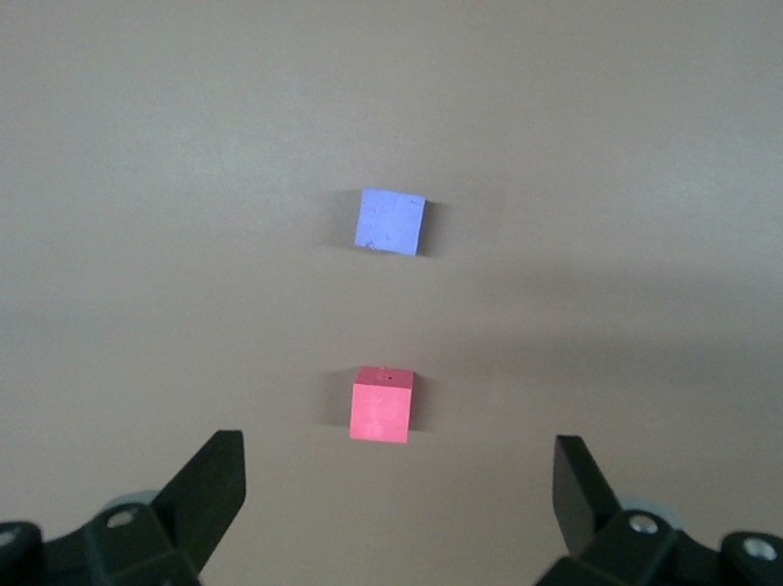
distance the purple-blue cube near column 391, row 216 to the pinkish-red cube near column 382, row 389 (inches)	6.9
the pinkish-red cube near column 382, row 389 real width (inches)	2.3
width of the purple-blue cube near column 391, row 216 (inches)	2.4
